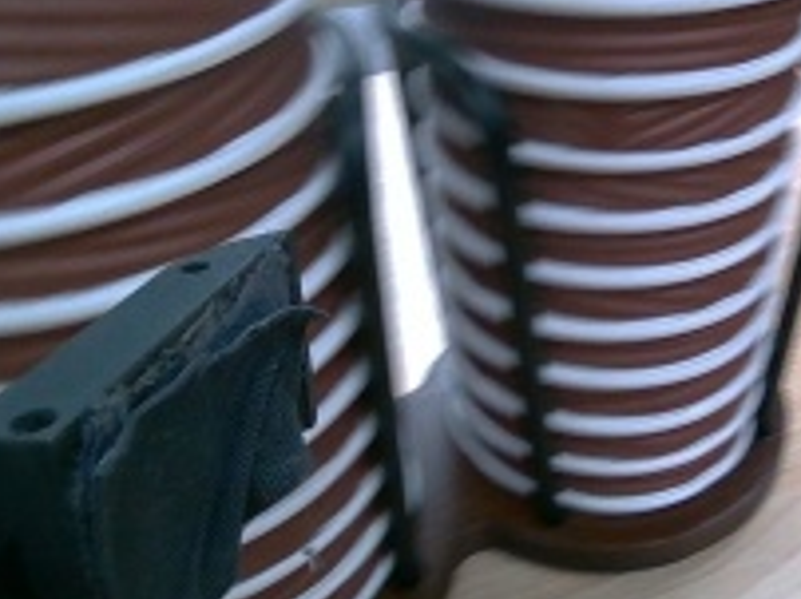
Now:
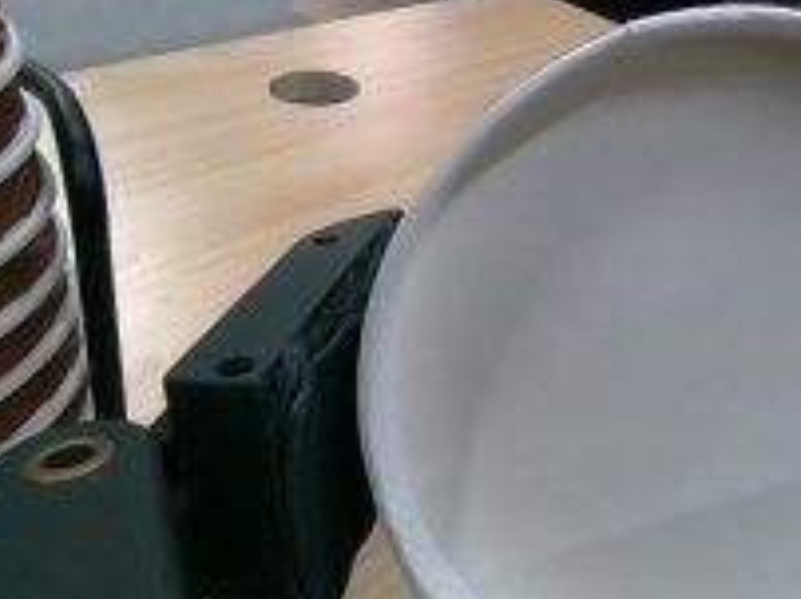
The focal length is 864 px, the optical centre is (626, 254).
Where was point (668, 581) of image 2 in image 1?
out of view
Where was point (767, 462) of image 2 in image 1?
out of view
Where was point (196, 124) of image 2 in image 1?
hidden
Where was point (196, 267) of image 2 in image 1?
hidden
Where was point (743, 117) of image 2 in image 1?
out of view
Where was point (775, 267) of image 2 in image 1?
out of view
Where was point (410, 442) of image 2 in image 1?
out of view
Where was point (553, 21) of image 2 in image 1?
out of view
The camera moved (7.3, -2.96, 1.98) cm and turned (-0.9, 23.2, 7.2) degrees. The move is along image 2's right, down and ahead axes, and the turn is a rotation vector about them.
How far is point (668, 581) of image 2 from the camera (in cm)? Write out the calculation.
Match in image 1: out of view, so can't triangulate
Depth by eye ≈ 8.0 cm
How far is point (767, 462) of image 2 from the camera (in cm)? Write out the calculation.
Match in image 1: out of view, so can't triangulate
Depth by eye ≈ 8.1 cm
